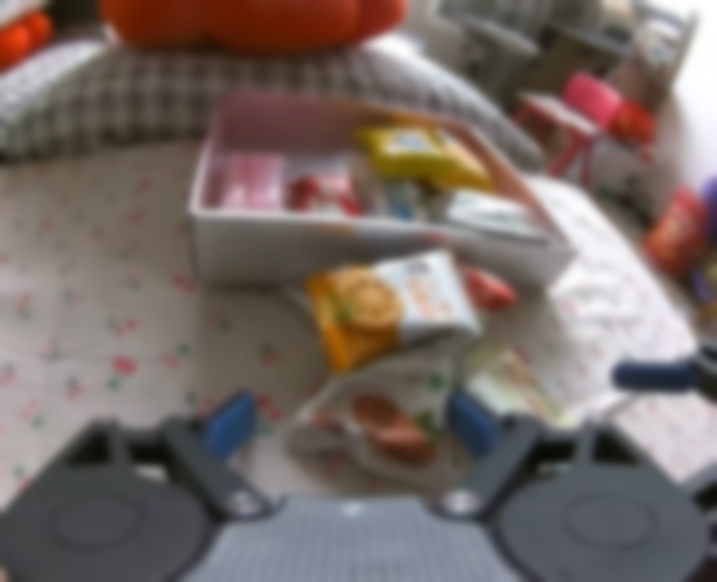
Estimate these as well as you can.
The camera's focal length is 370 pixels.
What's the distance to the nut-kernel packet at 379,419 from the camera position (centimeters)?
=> 14.4 cm, roughly.
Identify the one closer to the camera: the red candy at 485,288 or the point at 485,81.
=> Pretty sure it's the red candy at 485,288.
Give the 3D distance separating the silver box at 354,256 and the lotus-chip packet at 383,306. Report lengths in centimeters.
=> Somewhere around 4.7 cm.
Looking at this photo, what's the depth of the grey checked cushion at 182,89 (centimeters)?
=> Its depth is about 26.8 cm.
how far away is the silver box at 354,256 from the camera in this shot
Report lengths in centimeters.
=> Around 19.2 cm.
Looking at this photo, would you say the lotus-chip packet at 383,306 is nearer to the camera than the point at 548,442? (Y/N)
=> N
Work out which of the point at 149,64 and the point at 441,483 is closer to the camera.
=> The point at 441,483 is closer.
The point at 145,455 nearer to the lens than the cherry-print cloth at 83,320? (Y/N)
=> Y
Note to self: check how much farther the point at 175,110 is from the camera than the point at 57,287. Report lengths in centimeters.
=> 10.5 cm, approximately.
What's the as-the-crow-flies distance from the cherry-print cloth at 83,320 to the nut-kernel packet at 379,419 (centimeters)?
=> That's roughly 16.4 cm.
